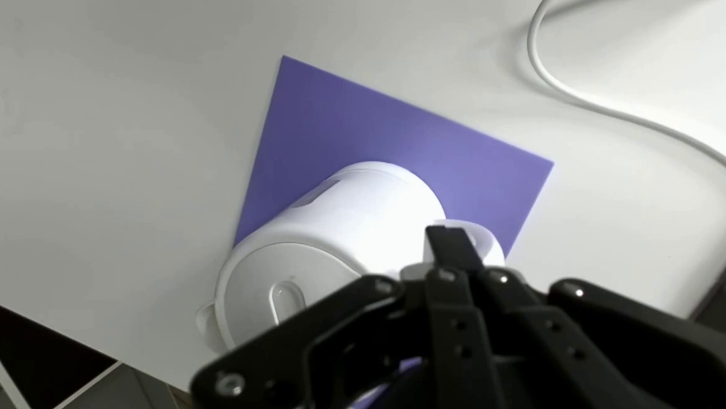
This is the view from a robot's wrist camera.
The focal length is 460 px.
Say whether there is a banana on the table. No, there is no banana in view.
The purple sheet seen at (x=369, y=121) and the spot at (x=157, y=183): distance? Tell me briefly. About 258 mm.
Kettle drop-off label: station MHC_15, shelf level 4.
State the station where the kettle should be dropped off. Station MHC_15
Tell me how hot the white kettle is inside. I can't tell its temperature from a photo.
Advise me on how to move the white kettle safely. Grip it firmly, keeping the lid shut.
